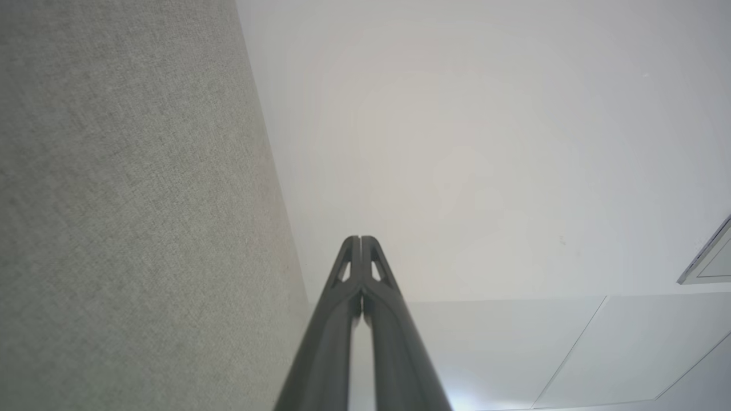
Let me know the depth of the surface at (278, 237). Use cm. 40.0 centimeters
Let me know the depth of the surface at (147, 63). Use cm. 17.2 centimeters
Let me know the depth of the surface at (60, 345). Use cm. 11.8 centimeters
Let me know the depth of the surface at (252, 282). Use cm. 30.4 centimeters
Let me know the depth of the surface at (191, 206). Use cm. 20.8 centimeters
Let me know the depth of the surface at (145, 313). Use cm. 16.5 centimeters
